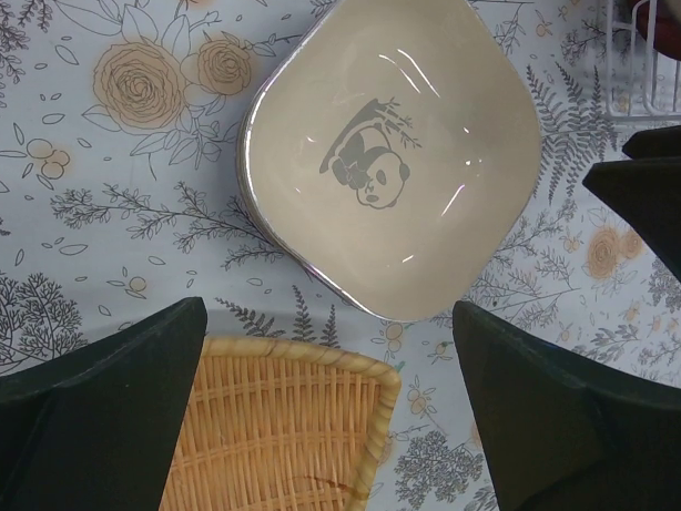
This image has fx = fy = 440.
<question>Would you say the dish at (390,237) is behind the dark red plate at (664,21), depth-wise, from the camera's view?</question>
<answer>Nope.</answer>
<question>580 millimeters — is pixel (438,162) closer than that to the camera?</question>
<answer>Yep.</answer>
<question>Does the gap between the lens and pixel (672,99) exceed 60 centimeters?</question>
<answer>Nope.</answer>
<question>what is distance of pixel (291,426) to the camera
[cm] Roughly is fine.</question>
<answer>24 centimeters.</answer>
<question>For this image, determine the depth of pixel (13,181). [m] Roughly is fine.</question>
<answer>0.18 meters.</answer>
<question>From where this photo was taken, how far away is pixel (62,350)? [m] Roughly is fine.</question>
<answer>0.20 meters.</answer>
